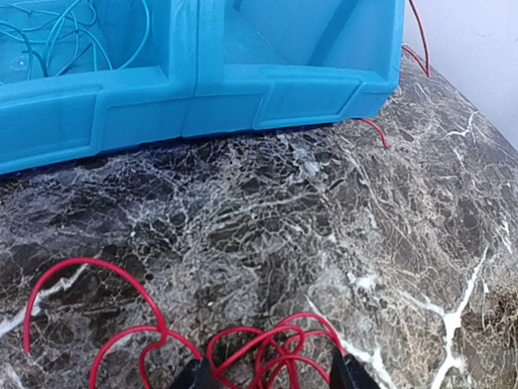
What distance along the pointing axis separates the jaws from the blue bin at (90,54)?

16 cm

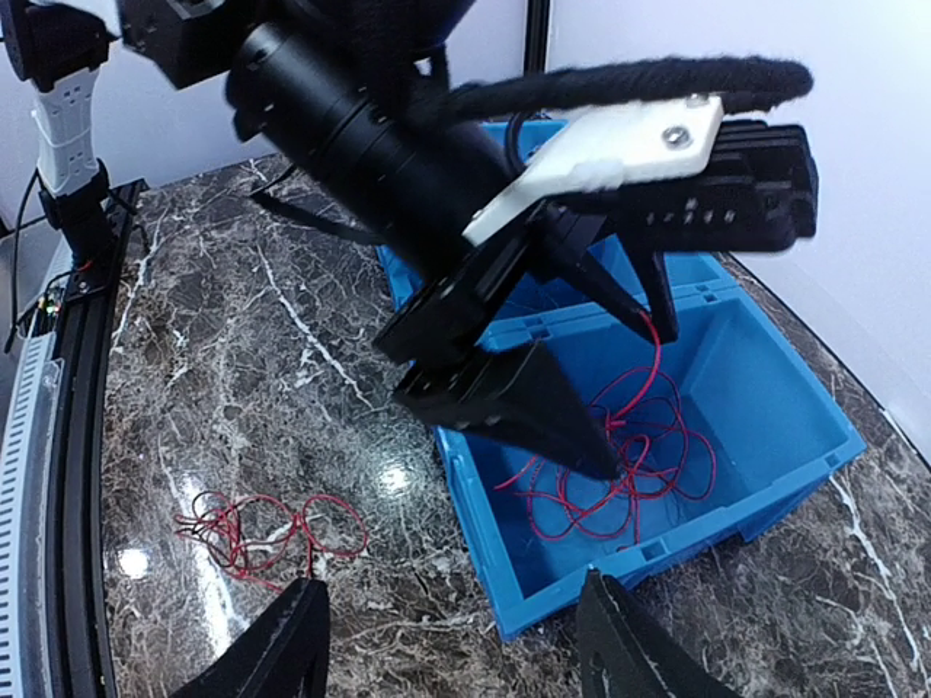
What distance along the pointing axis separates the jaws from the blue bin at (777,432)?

18 cm

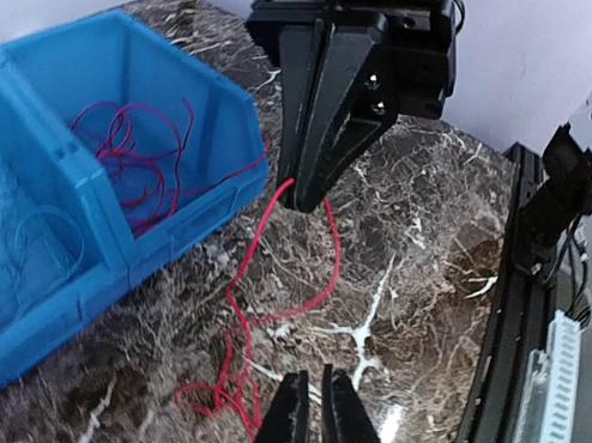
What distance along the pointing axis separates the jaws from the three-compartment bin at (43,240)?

18 cm

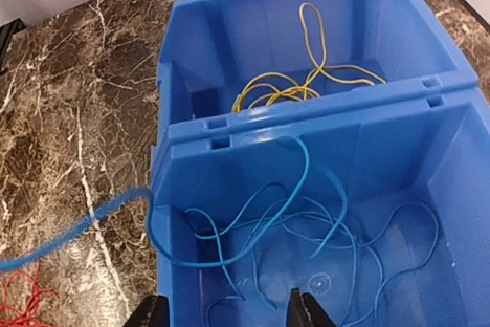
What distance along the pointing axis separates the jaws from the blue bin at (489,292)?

5 cm

